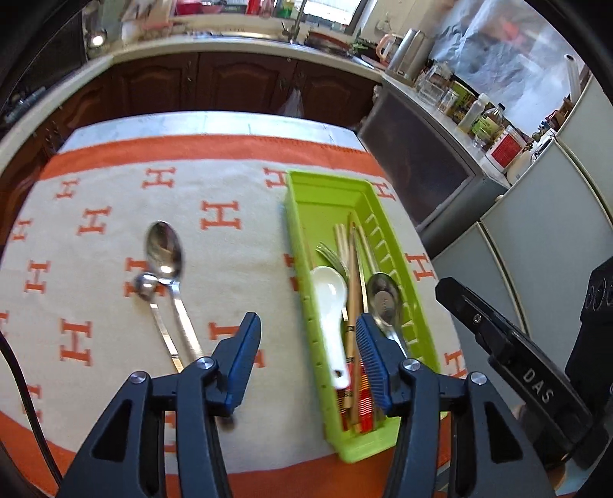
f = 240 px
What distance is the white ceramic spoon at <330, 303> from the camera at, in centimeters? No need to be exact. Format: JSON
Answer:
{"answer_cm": 23}
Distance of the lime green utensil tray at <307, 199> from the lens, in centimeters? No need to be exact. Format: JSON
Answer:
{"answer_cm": 31}
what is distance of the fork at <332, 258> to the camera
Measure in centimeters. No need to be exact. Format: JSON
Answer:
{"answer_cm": 26}
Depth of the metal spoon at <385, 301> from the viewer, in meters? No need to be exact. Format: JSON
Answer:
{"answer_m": 0.24}
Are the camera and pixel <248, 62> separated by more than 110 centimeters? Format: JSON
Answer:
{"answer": false}
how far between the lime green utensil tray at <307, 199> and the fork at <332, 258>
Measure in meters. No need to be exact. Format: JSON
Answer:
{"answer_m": 0.09}
